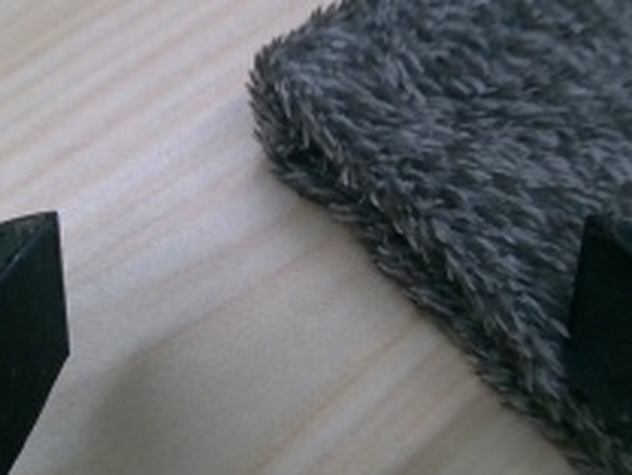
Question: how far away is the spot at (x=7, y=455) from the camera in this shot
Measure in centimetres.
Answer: 7.6cm or so.

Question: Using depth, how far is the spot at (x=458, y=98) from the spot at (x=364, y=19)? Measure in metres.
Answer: 0.023m or so.

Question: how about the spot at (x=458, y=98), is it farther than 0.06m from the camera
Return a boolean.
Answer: True

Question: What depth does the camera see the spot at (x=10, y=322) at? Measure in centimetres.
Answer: Depth: 7.6cm.

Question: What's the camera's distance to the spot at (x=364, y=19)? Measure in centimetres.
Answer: Approximately 12.3cm.

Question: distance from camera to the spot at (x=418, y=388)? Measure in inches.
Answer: The camera is 4.5in from the spot at (x=418, y=388).

